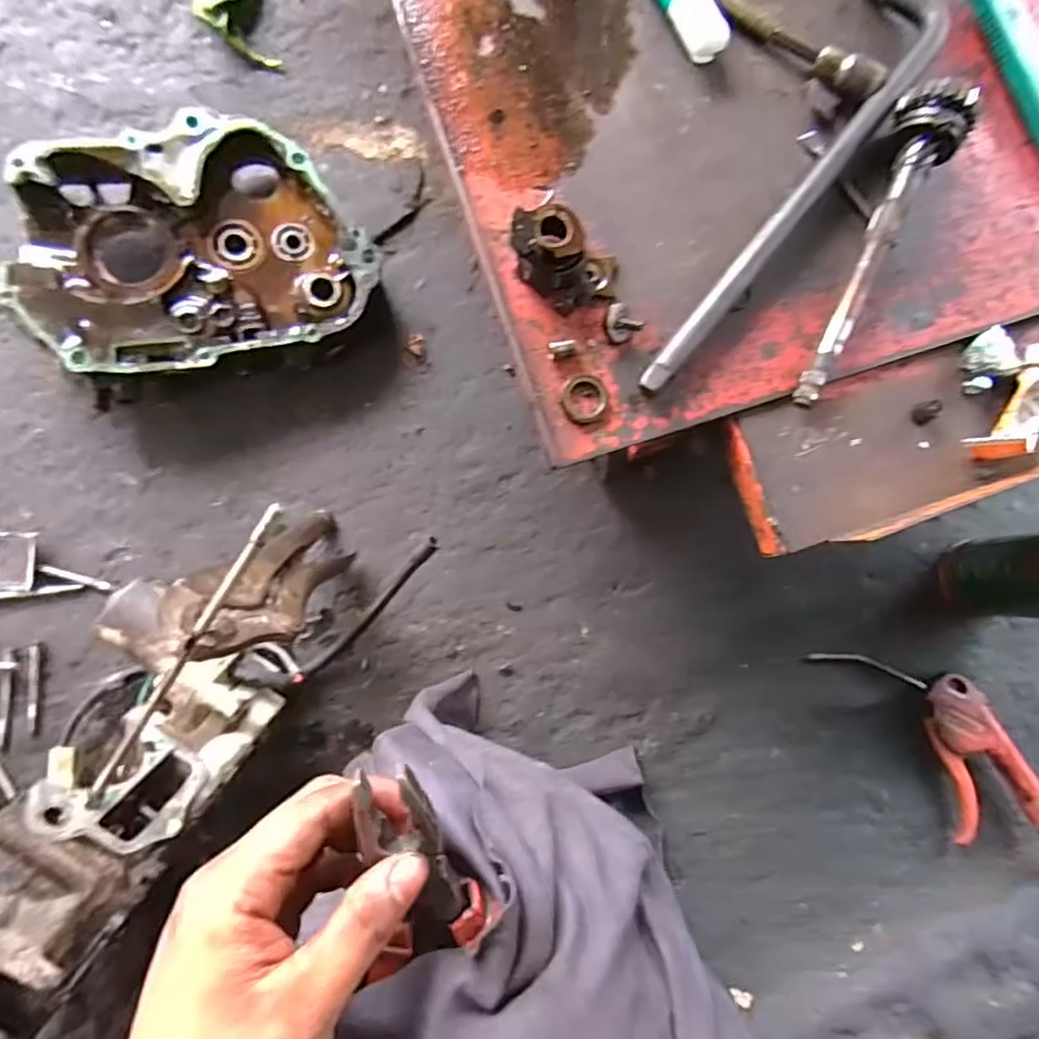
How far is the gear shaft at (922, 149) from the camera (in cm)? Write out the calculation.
Edges: (976, 86), (793, 403)
Physical span ≈ 20.9 cm
Span in pixels = √((976 - 793)² + (403 - 86)²) = 366 px
Focal length ≈ 630 px
Distance from the camera = focal length · physical span / span in pixels = 630 · 20.9 / 366 = 36.0 cm
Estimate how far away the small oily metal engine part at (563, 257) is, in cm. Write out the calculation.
Edges: (517, 208), (600, 301)
Physical span ≈ 6.8 cm
Span in pixels = √((600 - 517)² + (301 - 208)²) = 125 px
Distance from the camera = focal length · physical span / span in pixels = 630 · 6.8 / 125 = 34.3 cm
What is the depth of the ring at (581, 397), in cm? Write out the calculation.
Edges: (584, 374), (584, 426)
Physical span ≈ 2.9 cm
Span in pixels = 426 - 374 = 52 px
Distance from the camera = focal length · physical span / span in pixels = 630 · 2.9 / 52 = 35.1 cm
